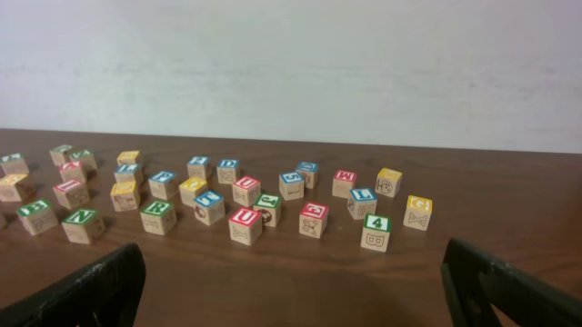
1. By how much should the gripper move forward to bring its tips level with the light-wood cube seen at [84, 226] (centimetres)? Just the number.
21
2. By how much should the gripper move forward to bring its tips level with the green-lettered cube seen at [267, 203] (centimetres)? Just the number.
25
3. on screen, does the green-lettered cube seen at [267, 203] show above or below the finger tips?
above
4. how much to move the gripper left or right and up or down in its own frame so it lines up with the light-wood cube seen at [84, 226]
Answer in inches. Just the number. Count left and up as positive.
(+10, -6)
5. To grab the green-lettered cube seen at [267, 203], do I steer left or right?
left
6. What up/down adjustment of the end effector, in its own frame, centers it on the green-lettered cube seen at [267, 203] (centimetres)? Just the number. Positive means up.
-14
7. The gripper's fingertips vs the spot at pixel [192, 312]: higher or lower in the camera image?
higher
